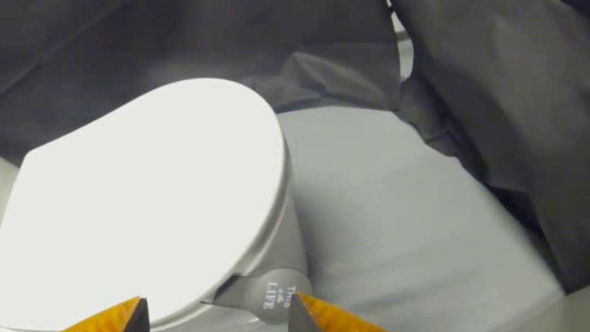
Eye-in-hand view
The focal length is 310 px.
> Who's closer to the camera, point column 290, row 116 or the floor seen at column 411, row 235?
The floor seen at column 411, row 235 is closest.
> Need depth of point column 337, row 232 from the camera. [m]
Roughly 0.645 m.
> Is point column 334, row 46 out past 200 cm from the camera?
No
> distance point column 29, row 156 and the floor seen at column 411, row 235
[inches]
I get 30.1 in.
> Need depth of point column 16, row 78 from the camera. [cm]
It's 61.9 cm away.
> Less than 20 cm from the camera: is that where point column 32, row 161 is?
No
